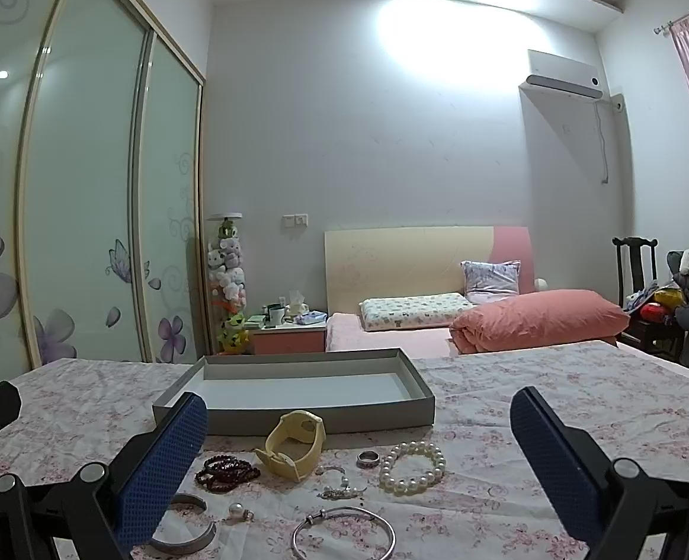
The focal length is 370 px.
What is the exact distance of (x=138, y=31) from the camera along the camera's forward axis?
4.520ft

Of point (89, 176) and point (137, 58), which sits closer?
point (89, 176)

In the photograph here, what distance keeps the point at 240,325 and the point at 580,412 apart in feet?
7.079

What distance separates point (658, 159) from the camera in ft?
6.516

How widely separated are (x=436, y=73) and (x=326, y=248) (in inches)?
62.20

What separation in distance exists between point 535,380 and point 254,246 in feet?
7.290

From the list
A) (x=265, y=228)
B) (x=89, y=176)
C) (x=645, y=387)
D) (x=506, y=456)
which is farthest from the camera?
(x=265, y=228)

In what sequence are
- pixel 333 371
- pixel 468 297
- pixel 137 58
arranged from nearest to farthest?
pixel 333 371
pixel 137 58
pixel 468 297

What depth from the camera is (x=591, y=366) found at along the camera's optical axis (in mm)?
482

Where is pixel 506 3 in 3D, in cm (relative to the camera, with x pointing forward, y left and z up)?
(224.9, -136.3, 240.8)

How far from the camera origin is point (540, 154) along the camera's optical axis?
244.0 cm

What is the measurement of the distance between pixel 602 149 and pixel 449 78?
1486mm

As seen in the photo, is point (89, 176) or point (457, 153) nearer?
point (89, 176)

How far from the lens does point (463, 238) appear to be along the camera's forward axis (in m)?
2.405

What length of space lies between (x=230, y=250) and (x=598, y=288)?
9.332 feet

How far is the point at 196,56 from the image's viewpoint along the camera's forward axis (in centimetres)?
212.2

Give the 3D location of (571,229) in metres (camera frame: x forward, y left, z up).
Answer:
(2.477, -1.787, 0.409)

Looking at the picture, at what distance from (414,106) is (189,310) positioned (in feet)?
6.876

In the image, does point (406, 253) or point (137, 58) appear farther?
point (406, 253)

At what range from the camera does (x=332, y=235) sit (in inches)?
94.98

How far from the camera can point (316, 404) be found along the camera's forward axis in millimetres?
458

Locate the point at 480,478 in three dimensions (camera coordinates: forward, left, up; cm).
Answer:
(26.8, -11.6, -17.2)

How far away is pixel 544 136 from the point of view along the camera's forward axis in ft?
7.972
